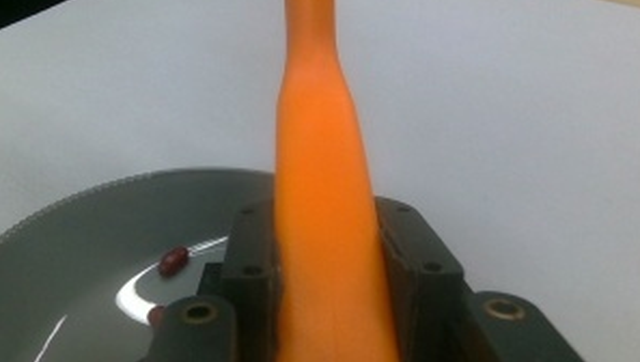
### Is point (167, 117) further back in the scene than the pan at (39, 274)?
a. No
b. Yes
b. Yes

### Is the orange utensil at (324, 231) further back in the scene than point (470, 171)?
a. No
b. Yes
a. No

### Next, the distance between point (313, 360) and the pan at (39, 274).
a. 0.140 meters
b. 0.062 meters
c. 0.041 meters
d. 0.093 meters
a. 0.140 meters

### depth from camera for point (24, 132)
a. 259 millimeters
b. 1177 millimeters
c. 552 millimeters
a. 259 millimeters

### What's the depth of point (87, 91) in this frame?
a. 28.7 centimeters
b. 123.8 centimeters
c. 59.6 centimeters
a. 28.7 centimeters

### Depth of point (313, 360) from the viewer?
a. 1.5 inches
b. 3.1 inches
b. 3.1 inches

